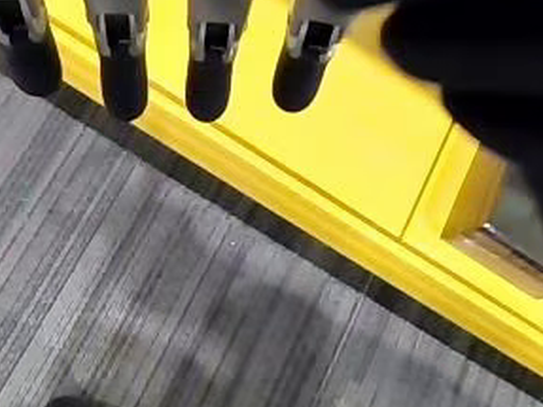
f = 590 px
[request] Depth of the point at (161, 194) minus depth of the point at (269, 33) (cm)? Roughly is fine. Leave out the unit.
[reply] 16
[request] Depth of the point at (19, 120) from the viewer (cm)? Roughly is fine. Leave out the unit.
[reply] 60
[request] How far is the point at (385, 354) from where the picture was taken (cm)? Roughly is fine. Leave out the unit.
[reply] 69
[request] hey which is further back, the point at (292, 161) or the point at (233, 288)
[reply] point at (233, 288)
